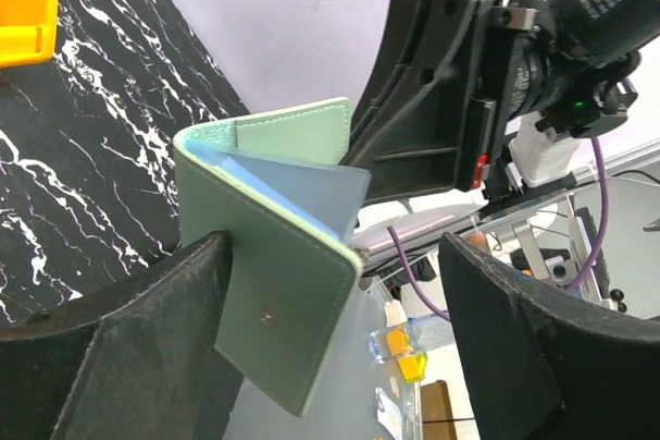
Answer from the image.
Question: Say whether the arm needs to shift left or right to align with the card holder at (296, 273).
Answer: I'm going with left.

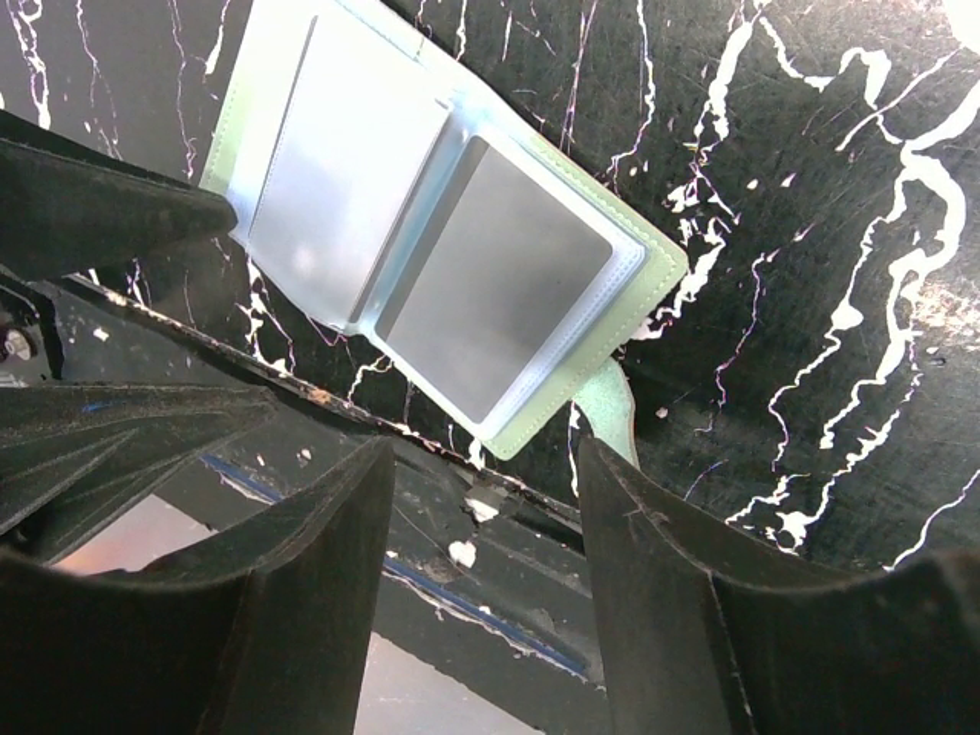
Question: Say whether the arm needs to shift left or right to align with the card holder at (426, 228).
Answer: I'm going with left.

